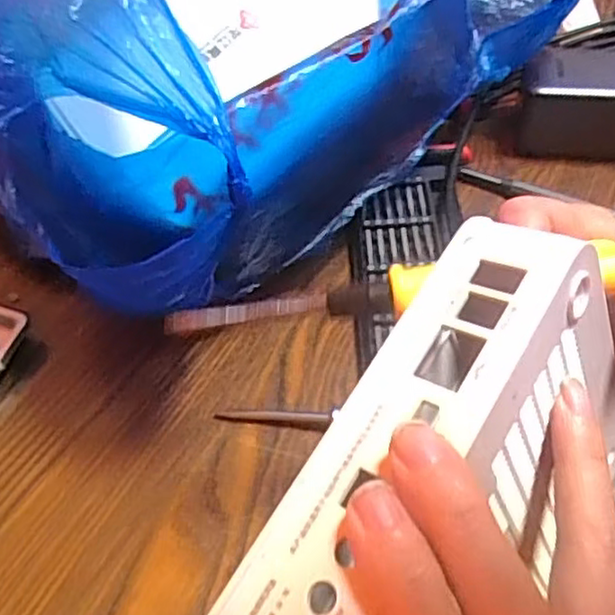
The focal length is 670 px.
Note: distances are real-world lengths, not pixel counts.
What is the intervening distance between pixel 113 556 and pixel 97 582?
1.1cm

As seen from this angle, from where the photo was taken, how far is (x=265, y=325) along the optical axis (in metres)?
0.371

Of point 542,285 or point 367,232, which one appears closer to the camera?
point 542,285

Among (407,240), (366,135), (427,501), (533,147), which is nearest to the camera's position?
(427,501)

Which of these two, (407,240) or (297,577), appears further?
(407,240)

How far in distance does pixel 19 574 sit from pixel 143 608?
2.35 inches

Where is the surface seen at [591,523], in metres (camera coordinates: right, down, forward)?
(0.070, 0.053, 0.172)

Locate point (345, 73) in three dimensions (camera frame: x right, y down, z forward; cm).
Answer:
(1.7, -10.3, 28.9)

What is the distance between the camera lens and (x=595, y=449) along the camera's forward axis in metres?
0.178

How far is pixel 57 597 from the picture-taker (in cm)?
29.5

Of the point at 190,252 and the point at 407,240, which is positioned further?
the point at 407,240

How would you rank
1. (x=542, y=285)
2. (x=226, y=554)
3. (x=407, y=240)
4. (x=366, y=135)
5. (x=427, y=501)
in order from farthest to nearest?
(x=407, y=240), (x=366, y=135), (x=226, y=554), (x=542, y=285), (x=427, y=501)

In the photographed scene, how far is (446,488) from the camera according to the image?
13.9 cm

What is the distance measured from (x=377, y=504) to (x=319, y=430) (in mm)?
190

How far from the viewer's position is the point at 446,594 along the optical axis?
13.3 cm

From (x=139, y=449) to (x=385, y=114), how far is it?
211 mm

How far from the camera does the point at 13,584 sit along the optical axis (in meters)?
0.299

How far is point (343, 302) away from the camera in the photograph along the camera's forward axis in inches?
9.47

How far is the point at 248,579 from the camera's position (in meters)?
0.152

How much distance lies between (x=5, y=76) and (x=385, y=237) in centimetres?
21.5

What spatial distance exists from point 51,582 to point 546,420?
22.5 cm

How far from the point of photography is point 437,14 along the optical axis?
0.302 m

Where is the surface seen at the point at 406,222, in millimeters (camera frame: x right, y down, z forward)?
(58, -50, 390)
